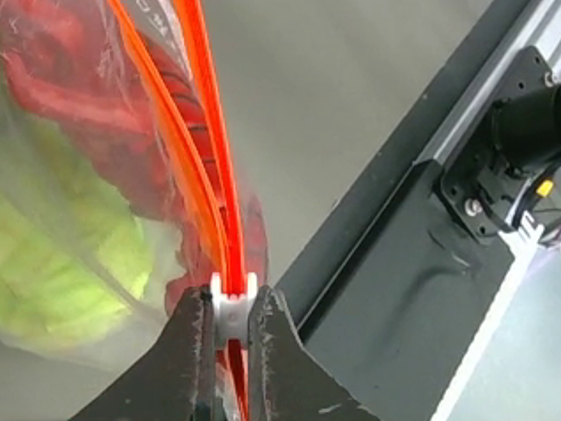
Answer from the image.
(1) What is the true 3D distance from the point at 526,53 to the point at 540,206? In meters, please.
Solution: around 0.136 m
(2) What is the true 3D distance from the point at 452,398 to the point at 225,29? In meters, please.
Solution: around 0.308 m
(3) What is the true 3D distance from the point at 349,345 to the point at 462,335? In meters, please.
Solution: around 0.111 m
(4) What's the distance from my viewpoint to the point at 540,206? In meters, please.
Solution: around 0.612 m
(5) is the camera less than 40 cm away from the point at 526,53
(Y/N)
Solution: N
